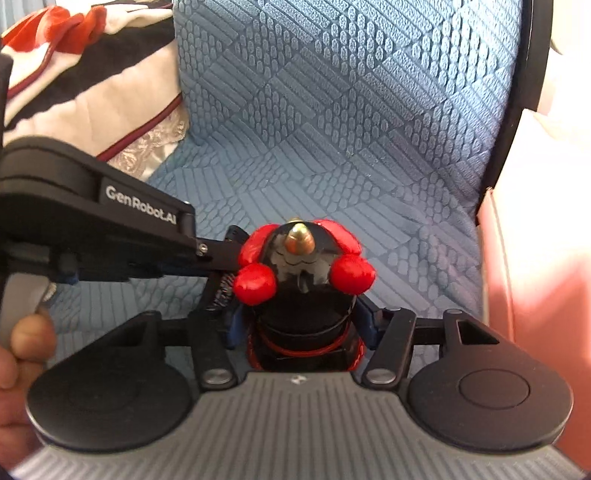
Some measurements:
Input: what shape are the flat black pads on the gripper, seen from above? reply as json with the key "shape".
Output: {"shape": "round"}
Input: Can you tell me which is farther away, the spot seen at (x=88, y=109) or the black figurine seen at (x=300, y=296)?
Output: the spot seen at (x=88, y=109)
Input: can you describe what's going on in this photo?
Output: a black and grey gripper is at a shiny black object with red rounded parts and a gold tip, in front of a blue textured surface that looks like a chair. someone's fingers show at the left edge, below a striped fabric in red, cream and black. there's a pinkish surface on the right.
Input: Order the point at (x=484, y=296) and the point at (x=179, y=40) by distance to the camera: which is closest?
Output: the point at (x=484, y=296)
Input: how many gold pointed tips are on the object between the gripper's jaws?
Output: there is one gold pointed tip.
